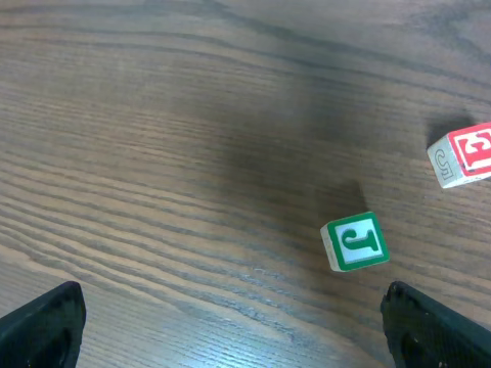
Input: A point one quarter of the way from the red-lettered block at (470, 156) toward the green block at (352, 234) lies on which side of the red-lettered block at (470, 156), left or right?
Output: left
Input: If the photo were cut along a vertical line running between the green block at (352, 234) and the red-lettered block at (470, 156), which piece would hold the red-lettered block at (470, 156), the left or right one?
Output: right
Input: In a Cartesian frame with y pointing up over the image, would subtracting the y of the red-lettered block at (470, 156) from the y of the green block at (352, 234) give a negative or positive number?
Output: negative
